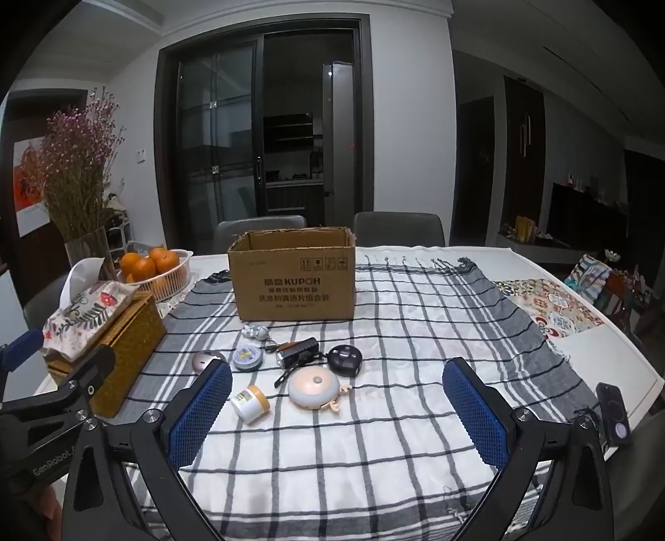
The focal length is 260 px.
am i right that the round black gadget at pixel <344, 360> is further from camera than the spot at pixel <306, 192> Answer: No.
In this image, is the round cream-and-pink lamp-like disc at pixel <315, 388> over 0.43 ft away from the camera? Answer: Yes.
What is the distance between the camera and the spot at pixel <378, 173> in feet? Answer: Somewhere near 5.0 ft.
Would you say the spot at pixel <316, 144> or the spot at pixel <127, 213> is farther from the camera? Answer: The spot at pixel <316, 144> is further away.
I'd like the distance from the camera to the spot at pixel <324, 72>. (Unit: feet) Answer: Its depth is about 4.6 ft.
what is distance of the spot at pixel <361, 78> to the camera
(Unit: feet) Answer: Estimated at 4.1 ft.
What's the distance to the spot at pixel <248, 447> from the camera position in feet? Answer: I'd estimate 0.8 ft.
Measure how far the round cream-and-pink lamp-like disc at pixel <315, 388> and the spot at pixel <378, 173> are from each other. (Unit: feet) Answer: Close to 5.0 ft.
